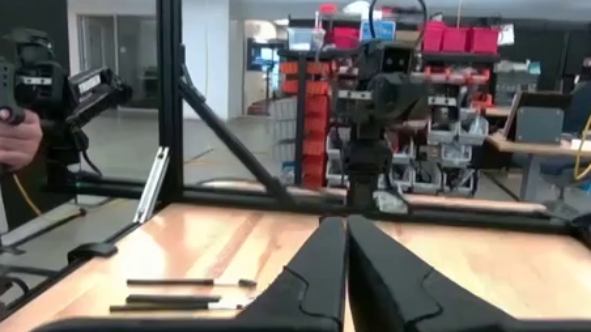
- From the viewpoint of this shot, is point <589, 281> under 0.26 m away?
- No.
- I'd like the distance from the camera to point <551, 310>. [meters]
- 0.488 m.
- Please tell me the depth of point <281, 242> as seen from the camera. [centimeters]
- 65.4 cm.
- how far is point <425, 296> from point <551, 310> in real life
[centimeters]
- 52.8 cm.
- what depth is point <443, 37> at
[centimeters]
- 221.5 cm.
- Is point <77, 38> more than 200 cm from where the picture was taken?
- Yes.
